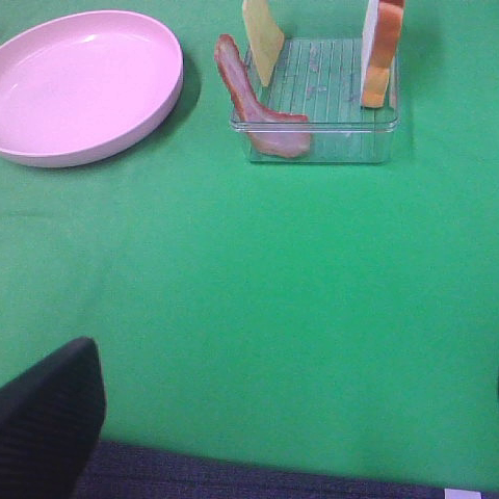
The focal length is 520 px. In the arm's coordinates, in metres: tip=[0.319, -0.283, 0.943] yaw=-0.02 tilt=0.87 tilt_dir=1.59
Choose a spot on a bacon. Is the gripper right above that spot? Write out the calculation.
Bacon: pixel (287, 145)
Spot straight below the gripper: (302, 461)
Gap right in the picture ≈ -0.010 m
Gap up in the picture ≈ 0.236 m
Picture right, in the arm's axes = (cos(yaw), sin(yaw)) = (cos(-0.02), sin(-0.02)) = (1.000, -0.020)
Picture up, in the arm's axes = (-sin(yaw), cos(yaw)) = (0.020, 1.000)
Move = gap right · picture right + gap up · picture up = -0.010 · (1.000, -0.020) + 0.236 · (0.020, 1.000) = (-0.005, 0.236) m
Target = tip + move = (0.319, -0.283) + (-0.005, 0.236) = (0.314, -0.047) m
Length of the move = √((-0.005)² + 0.236²) = 0.236 m
Lined up (within 0.02 m)? 0.236 ≥ 0.02, so no
